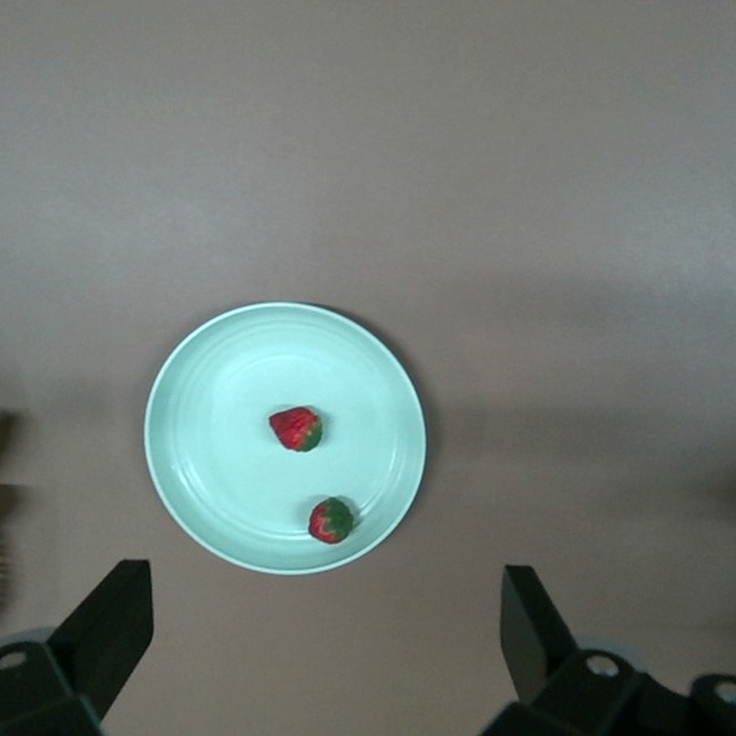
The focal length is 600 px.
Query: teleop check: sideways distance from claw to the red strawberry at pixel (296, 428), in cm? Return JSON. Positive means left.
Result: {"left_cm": 3.7}
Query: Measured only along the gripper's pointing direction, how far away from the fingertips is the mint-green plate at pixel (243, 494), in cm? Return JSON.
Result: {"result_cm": 28.0}
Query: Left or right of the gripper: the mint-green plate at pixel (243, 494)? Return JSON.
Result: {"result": "left"}
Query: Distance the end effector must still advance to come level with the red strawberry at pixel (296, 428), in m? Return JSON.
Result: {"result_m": 0.245}
